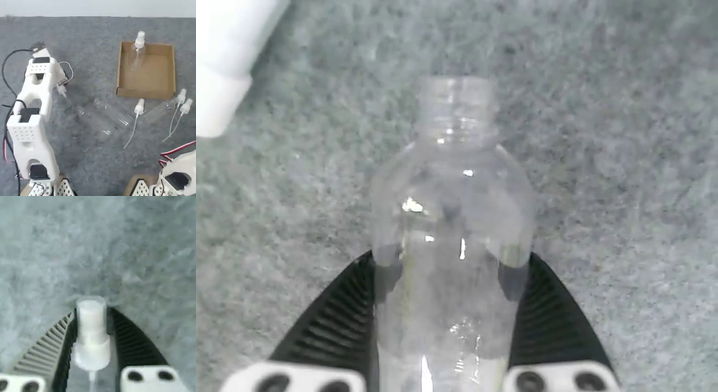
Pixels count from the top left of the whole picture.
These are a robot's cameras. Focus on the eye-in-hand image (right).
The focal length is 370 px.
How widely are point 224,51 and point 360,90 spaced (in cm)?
3.4

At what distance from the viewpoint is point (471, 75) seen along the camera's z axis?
0.355 ft

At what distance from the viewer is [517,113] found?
113 millimetres

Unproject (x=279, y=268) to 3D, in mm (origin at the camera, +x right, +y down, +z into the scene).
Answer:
(-65, 25, 129)

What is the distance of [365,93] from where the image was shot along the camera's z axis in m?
0.109

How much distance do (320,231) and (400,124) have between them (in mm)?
47

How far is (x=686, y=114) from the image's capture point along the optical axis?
114mm

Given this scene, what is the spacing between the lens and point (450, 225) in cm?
11.3

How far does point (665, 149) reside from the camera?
0.387 ft

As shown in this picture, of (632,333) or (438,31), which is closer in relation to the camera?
(438,31)

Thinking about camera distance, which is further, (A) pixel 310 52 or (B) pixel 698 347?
(B) pixel 698 347

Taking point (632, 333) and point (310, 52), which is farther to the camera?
point (632, 333)

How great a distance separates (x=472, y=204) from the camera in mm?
112

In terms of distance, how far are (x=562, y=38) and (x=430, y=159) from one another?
0.051m

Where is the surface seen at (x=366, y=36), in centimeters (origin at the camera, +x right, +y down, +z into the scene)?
(-2.8, -4.5, 10.4)

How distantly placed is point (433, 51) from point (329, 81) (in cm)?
3.2

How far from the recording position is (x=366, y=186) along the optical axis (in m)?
0.118
